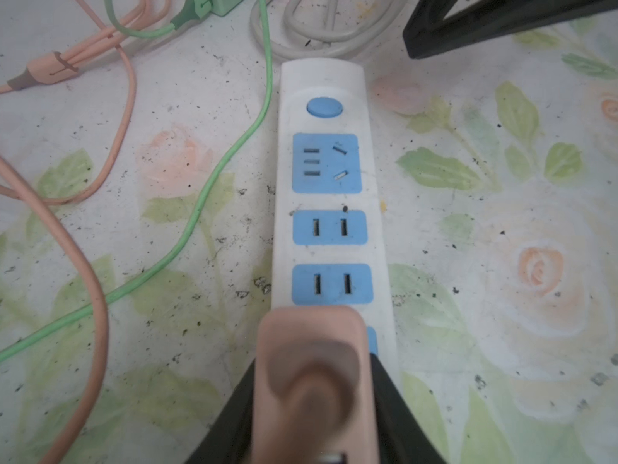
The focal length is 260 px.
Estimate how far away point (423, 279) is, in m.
0.143
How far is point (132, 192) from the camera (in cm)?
15.2
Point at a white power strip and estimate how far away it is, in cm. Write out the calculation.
Location: (329, 244)
Edges: (274, 231), (380, 219)
Size in pixels = √((380 − 274)² + (231 − 219)²) = 107 px
Real size ≈ 5.0 cm
Depth = focal length × real size ÷ size in pixels = 260 × 5.0 ÷ 107 = 12.1 cm
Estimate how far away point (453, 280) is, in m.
0.143
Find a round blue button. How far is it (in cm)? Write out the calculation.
Location: (323, 107)
Edges: (307, 107), (342, 107)
Size in pixels = 342 − 307 = 35 px
Real size ≈ 2.0 cm
Depth = focal length × real size ÷ size in pixels = 260 × 2.0 ÷ 35 = 14.9 cm
